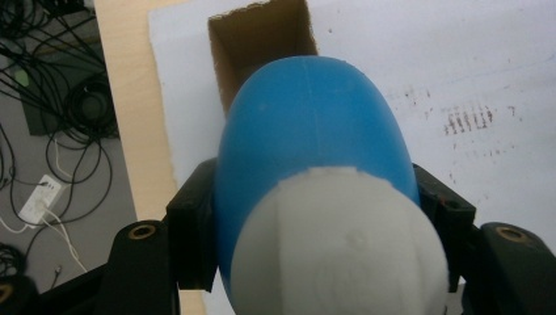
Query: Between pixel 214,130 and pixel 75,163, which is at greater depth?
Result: pixel 75,163
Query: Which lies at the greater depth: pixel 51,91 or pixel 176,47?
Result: pixel 51,91
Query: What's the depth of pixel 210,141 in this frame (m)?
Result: 0.447
